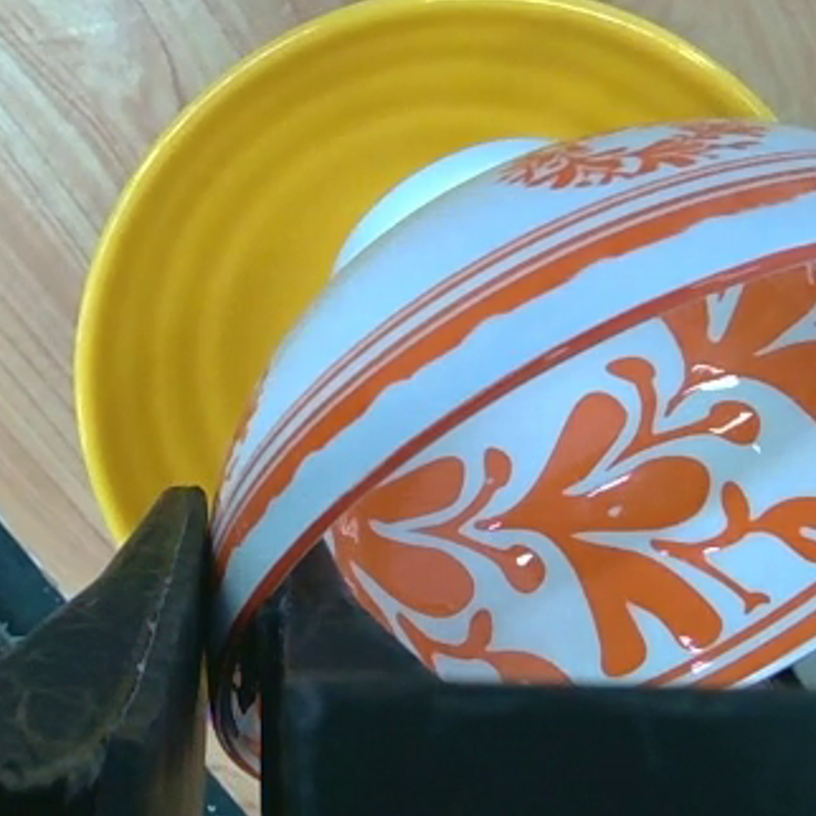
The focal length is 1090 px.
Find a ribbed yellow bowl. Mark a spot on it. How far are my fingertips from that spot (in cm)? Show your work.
Where the fingertips would meet: at (239, 521), depth ≈ 14.9 cm
Ribbed yellow bowl: at (310, 219), depth ≈ 18.9 cm
Ahead = object depth - fingertip depth = 18.9 - 14.9 = 4.0 cm
Right of the fingertips ≈ 1.1 cm
Down from the fingertips ≈ -4.7 cm
Distance = √(ahead² + right² + down²) = √(4.0² + 1.1² + (-4.7)²) = 6.3 cm
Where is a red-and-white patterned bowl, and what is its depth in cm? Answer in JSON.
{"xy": [667, 424], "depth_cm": 16.6}
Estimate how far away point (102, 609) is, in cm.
10.1
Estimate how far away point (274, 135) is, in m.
0.18
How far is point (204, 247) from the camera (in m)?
0.18
